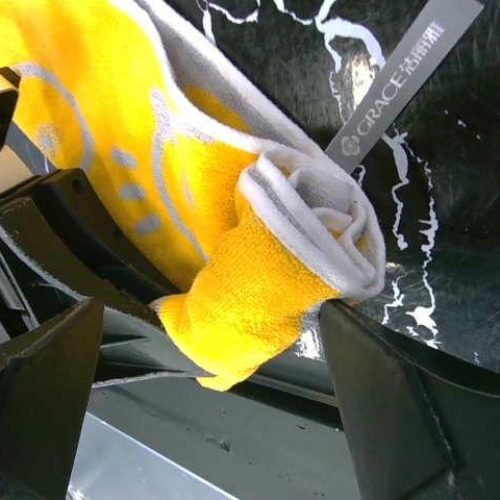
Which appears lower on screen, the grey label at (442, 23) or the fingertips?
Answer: the fingertips
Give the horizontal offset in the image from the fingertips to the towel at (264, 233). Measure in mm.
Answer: right: 18 millimetres
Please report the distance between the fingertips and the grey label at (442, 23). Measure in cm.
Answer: about 11.1 centimetres
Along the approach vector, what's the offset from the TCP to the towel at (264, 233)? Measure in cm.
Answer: about 1.1 centimetres
